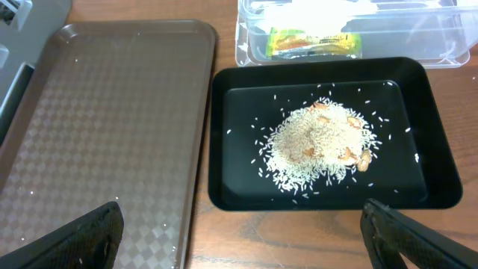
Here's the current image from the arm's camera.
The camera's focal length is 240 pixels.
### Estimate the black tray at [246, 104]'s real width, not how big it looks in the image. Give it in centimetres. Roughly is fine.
I'd estimate 19 centimetres.

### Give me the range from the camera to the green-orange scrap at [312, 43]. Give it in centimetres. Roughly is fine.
About 34 centimetres from the camera.

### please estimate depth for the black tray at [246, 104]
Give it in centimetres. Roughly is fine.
35 centimetres, roughly.

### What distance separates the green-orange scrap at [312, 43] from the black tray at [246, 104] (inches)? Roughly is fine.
Roughly 5 inches in a straight line.

